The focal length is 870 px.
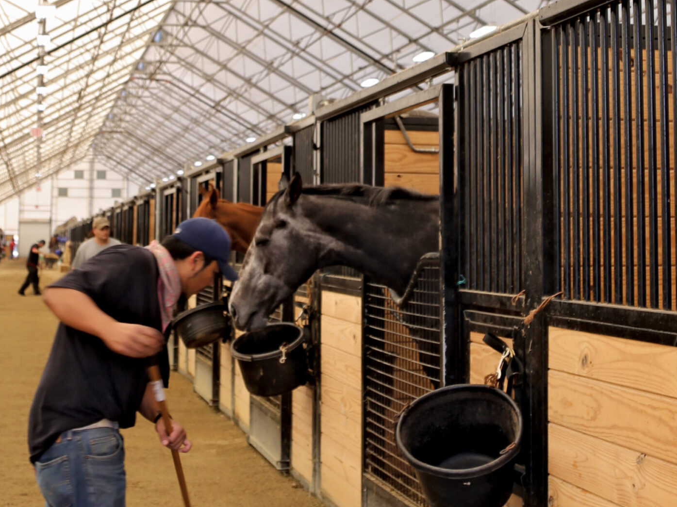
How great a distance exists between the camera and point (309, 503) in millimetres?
5050

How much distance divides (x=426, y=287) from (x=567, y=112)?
1.35 metres

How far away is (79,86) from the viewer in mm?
32007

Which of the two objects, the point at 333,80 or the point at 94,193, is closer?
the point at 333,80

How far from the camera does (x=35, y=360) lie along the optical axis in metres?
11.4

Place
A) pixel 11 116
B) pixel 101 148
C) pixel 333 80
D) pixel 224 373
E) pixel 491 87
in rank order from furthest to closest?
1. pixel 101 148
2. pixel 11 116
3. pixel 333 80
4. pixel 224 373
5. pixel 491 87

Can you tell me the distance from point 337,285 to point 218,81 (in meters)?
25.9

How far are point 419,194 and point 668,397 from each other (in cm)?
243

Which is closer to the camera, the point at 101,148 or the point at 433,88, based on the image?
the point at 433,88

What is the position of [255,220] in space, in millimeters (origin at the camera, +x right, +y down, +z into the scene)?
(-652, -256, 6951)

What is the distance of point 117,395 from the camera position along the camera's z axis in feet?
9.15

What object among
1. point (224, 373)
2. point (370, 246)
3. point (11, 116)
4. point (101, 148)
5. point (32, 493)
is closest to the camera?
point (370, 246)

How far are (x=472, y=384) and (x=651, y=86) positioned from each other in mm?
1085

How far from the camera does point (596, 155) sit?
8.05 ft

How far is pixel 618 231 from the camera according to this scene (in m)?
2.35

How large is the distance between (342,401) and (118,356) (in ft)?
6.51

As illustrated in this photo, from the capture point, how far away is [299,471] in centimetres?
548

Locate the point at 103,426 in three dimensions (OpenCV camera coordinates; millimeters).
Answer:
(-720, 533, 2743)

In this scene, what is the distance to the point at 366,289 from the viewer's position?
432 cm

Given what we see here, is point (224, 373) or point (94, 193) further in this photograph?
point (94, 193)

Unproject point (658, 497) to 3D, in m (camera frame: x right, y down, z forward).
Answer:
(0.78, 0.60, 2.09)

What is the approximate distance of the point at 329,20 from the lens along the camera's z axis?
68.8ft

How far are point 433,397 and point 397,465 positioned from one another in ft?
4.20
